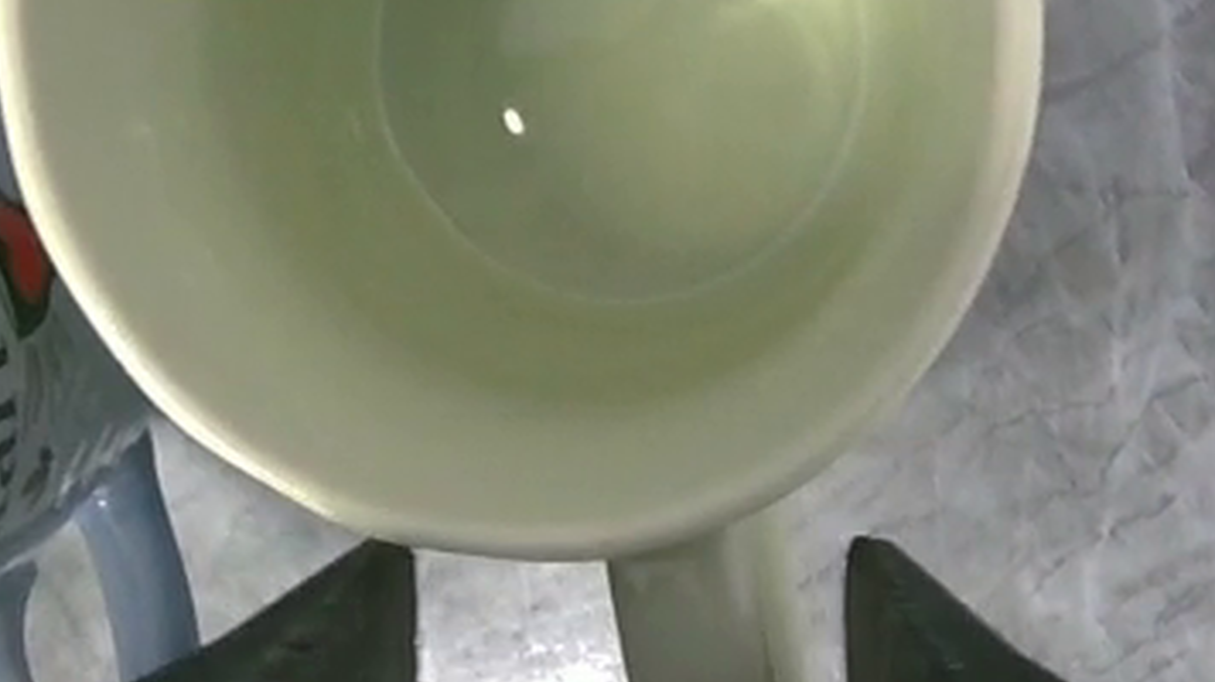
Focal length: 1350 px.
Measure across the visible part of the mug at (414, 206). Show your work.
True span ≈ 8.2 cm
Edges: (32, 206), (1011, 206)
Span in the image = 1011 - 32 = 979 px
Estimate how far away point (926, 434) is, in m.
0.204
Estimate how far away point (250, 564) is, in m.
0.219
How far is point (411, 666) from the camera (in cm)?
15.0
